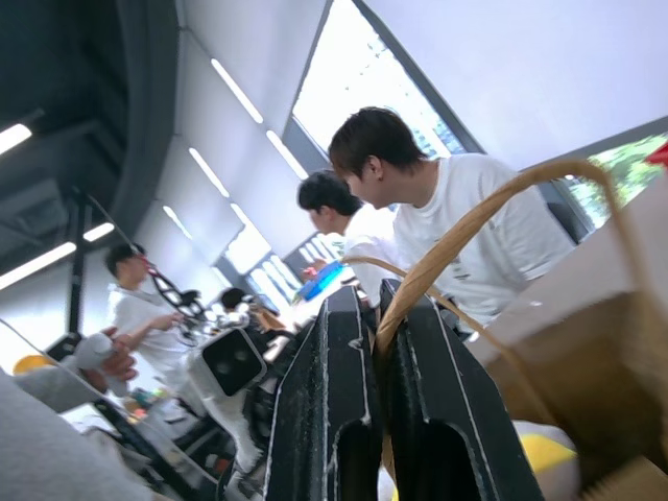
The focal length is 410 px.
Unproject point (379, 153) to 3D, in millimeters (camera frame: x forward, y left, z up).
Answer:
(942, -116, 220)

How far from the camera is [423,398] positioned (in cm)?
6.1

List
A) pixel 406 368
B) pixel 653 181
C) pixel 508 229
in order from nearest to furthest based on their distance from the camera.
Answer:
pixel 406 368, pixel 653 181, pixel 508 229

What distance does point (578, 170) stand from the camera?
85mm

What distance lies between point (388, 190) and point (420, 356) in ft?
3.063

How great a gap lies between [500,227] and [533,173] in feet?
2.890

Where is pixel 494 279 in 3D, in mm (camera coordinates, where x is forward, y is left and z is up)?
(953, -384, -68)

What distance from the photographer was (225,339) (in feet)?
1.014

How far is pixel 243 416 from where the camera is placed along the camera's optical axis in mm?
285

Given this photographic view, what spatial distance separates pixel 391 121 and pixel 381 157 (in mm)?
84

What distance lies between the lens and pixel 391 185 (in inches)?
38.22

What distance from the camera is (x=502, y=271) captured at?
0.941 m

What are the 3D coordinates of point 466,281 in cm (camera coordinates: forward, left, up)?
(98.0, -32.7, -7.4)

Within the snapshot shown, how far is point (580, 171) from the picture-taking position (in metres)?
0.085

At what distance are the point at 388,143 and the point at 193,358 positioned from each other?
0.753 m

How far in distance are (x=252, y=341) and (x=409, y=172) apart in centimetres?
74.0

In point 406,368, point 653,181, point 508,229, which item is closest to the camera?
point 406,368

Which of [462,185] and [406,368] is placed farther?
[462,185]

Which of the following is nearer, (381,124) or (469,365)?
(469,365)

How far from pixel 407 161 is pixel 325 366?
3.066 feet

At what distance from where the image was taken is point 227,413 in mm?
288

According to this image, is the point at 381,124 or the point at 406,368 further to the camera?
the point at 381,124

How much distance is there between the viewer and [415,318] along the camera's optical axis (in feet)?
0.243
